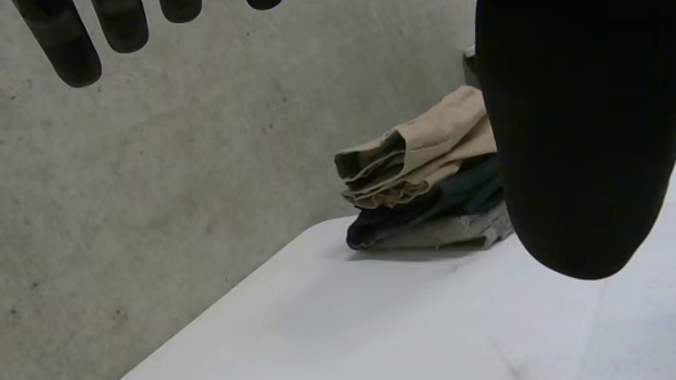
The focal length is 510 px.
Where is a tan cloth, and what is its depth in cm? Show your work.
Pixel: (370, 168)
Edge pixels: (405, 124), (425, 163)
Span in pixels = √((425 − 405)² + (163 − 124)²) = 44 px
Real span ≈ 4.9 cm
Depth = focal length × real span / span in pixels = 510 × 4.9 / 44 = 56.8 cm
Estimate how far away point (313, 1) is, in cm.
111.7
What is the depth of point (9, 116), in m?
0.630
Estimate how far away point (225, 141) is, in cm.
87.6
